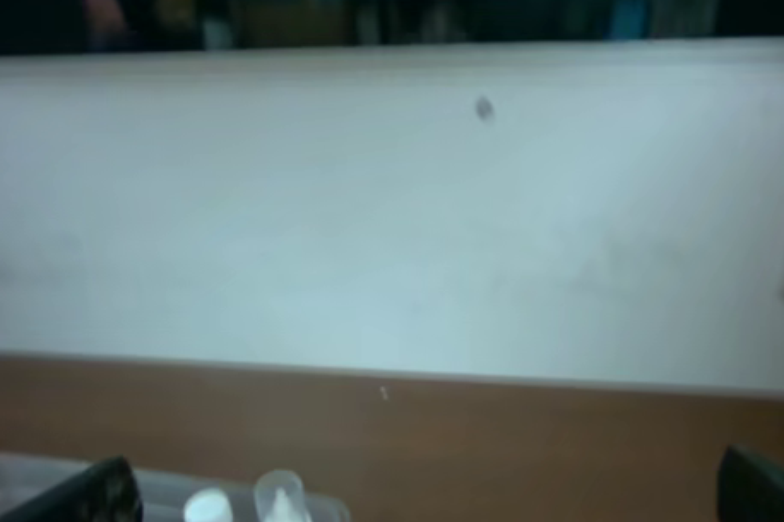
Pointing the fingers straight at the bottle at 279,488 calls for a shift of 8.2 cm left and 19.5 cm down.
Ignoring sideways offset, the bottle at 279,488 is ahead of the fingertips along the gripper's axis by 19.6 cm.
